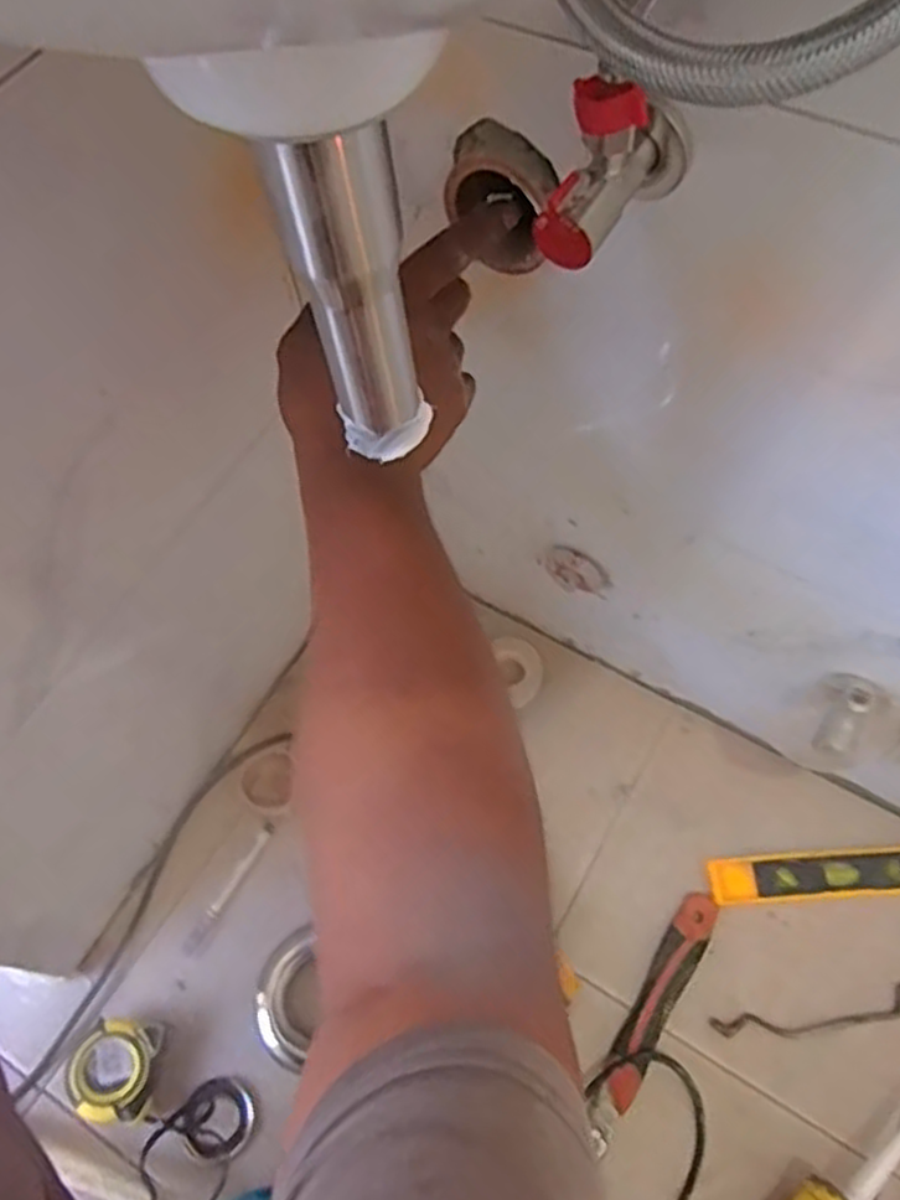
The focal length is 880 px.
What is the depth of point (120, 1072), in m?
0.68
